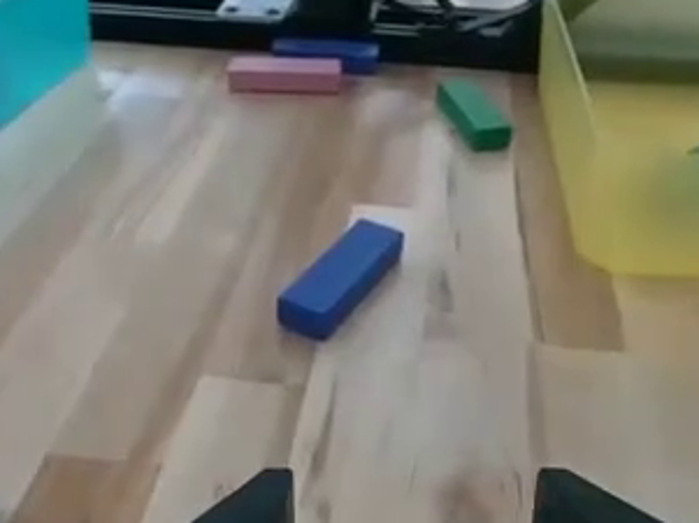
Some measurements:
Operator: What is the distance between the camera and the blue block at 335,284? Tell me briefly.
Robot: About 32.9 centimetres.
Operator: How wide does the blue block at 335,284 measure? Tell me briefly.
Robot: Best guess: 2.7 centimetres.
